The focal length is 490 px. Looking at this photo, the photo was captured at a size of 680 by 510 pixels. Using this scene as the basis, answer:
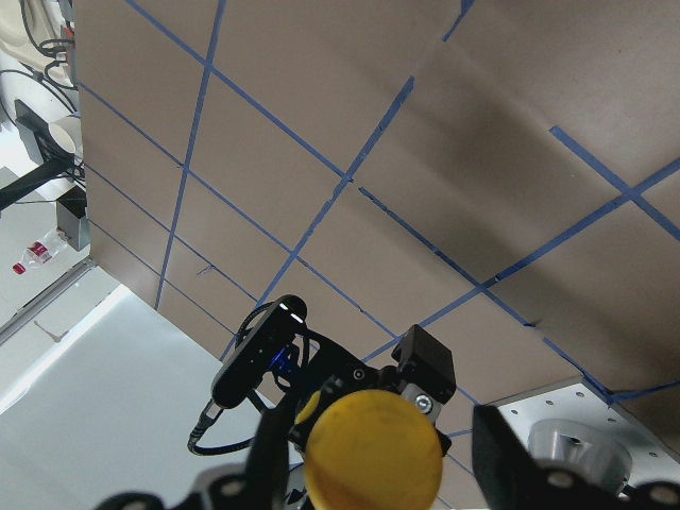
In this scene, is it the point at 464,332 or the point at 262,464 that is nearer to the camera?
the point at 262,464

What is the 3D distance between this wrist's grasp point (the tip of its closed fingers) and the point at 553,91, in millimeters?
406

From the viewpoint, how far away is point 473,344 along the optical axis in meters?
0.780

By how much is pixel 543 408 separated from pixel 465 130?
19.02 inches

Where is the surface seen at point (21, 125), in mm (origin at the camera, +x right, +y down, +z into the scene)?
(-795, -321, 1220)

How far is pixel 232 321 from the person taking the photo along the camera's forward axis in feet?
3.967

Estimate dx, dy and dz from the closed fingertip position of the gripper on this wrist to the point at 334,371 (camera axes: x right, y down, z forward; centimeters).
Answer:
(-1.7, 1.8, 16.2)

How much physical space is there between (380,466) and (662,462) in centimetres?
77.0

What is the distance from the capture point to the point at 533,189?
535 millimetres

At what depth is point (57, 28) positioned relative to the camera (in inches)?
34.00

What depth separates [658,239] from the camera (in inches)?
19.71

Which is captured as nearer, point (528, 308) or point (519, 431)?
point (528, 308)

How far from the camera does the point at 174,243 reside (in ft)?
3.547

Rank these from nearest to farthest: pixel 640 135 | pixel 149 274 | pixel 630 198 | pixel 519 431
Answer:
pixel 640 135 → pixel 630 198 → pixel 519 431 → pixel 149 274

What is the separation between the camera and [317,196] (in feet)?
2.391

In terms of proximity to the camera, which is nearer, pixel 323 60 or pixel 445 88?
pixel 445 88

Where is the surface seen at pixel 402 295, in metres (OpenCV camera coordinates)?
(0.096, 0.065, 0.789)

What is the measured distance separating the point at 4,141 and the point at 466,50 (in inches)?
54.62

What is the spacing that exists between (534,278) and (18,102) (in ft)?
4.008

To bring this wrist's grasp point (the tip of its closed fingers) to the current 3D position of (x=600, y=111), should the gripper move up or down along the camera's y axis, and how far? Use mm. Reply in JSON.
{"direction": "up", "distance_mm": 188}

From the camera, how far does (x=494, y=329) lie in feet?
2.388

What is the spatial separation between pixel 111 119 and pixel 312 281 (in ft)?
1.507

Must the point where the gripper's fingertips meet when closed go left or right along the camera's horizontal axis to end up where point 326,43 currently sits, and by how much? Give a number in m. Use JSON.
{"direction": "left", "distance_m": 0.029}

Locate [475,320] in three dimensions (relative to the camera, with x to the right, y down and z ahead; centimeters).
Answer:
(19.8, 9.7, 73.6)

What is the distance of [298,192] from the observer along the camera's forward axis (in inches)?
29.47

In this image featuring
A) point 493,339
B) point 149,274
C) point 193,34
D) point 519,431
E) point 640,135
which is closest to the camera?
point 640,135

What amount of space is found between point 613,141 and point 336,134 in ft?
1.030
